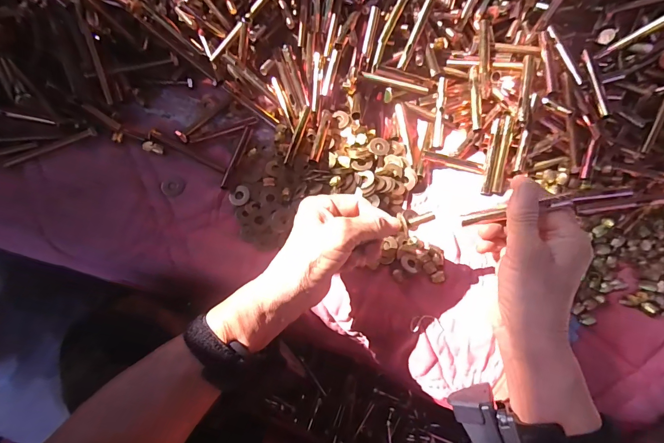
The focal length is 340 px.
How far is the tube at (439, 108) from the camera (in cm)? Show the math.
Edge pixels: (440, 76), (437, 148)
True span ≈ 8.9 cm
Span in pixels = √((440 − 437)² + (148 − 76)²) = 72 px
Depth = focal length × true span ÷ span in pixels = 340 × 8.9 ÷ 72 = 42.0 cm
